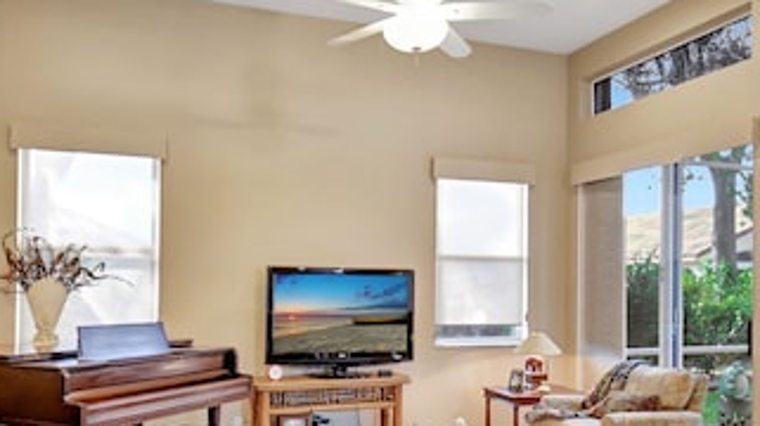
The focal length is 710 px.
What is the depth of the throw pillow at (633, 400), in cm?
454.7
